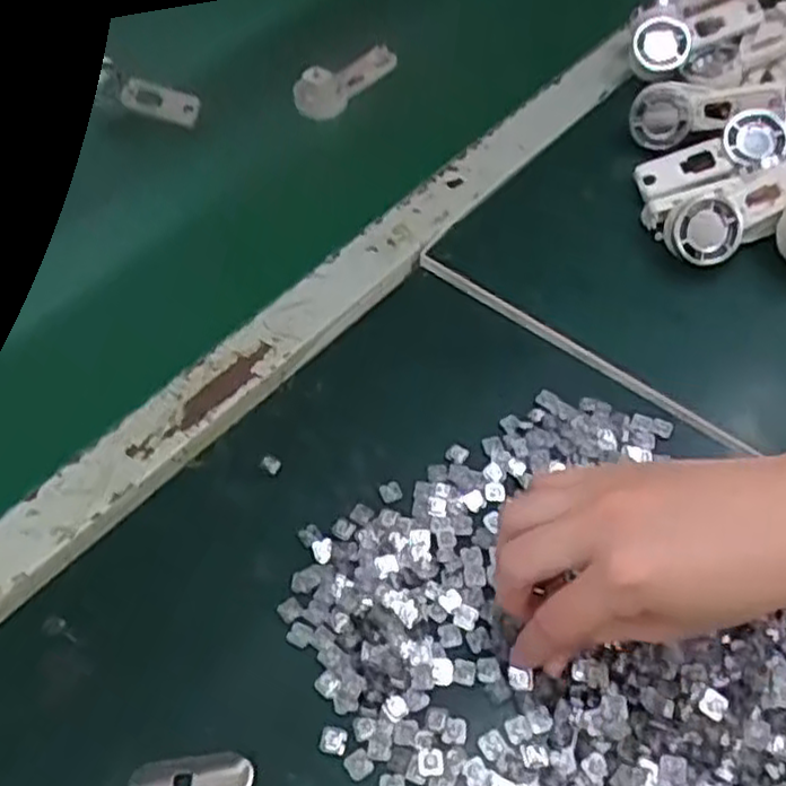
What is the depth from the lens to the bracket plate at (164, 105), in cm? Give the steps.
Edge pixels: (121, 91), (198, 115)
True size parallel to the image plane ≈ 6.1 cm
Size in the image = √((198 - 121)² + (115 - 91)²) = 81 px
Focal length ≈ 810 px
Depth = focal length · true size / size in the image = 810 · 6.1 / 81 = 61.0 cm
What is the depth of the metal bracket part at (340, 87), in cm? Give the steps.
Edge pixels: (301, 114), (385, 45)
True size parallel to the image plane ≈ 8.5 cm
Size in the image = √((385 - 301)² + (114 - 45)²) = 109 px
Depth = focal length · true size / size in the image = 810 · 8.5 / 109 = 63.2 cm
